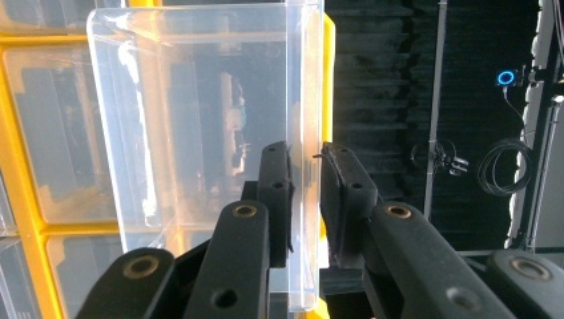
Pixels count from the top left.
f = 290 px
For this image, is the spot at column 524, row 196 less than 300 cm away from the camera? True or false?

True.

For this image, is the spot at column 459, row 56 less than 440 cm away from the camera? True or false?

True.

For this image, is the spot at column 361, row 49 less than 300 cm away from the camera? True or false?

True.

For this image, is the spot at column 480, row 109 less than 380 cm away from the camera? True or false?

True.

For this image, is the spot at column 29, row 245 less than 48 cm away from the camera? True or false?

True.

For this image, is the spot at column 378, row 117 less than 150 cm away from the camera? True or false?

False.

